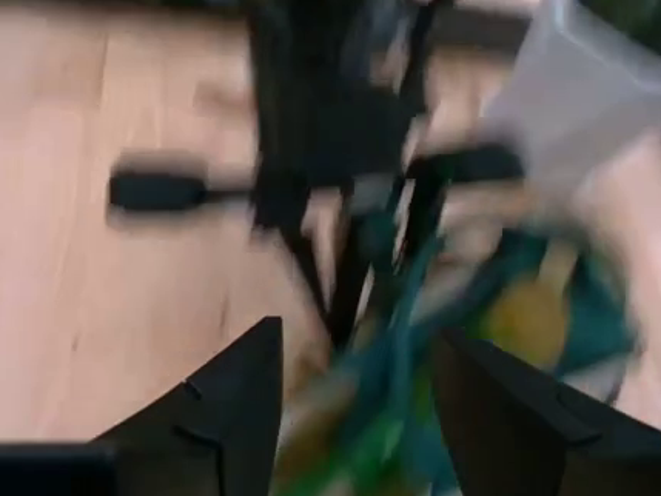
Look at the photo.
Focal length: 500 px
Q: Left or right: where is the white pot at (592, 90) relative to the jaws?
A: Right
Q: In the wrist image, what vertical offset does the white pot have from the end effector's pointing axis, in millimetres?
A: Up 42 millimeters
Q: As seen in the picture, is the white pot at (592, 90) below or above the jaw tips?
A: Above
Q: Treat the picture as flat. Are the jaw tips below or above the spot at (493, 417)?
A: Above
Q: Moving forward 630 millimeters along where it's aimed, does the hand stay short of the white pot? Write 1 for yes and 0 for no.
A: 0
